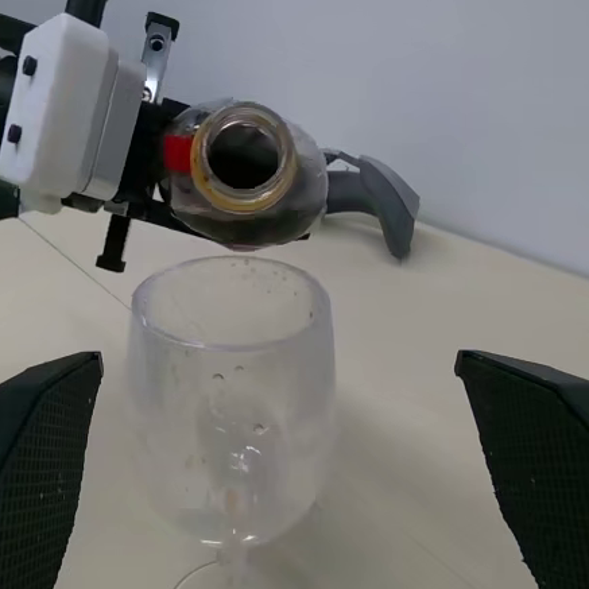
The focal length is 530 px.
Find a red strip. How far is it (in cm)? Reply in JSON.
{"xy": [177, 146], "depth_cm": 17.9}
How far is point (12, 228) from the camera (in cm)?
62.5
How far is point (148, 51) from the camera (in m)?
0.205
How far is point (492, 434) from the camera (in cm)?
9.2
